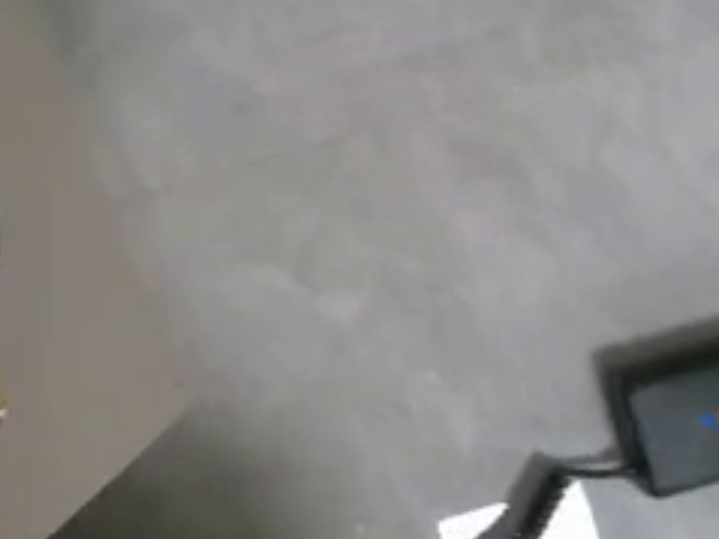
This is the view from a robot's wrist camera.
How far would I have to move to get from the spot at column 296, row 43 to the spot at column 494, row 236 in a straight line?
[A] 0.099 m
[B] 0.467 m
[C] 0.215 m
[C]

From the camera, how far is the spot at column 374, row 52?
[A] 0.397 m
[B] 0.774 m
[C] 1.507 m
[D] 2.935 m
[B]

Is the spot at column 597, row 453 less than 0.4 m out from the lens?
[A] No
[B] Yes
[A]

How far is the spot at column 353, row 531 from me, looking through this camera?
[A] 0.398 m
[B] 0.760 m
[B]

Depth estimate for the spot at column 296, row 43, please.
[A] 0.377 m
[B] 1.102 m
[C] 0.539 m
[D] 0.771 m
[D]

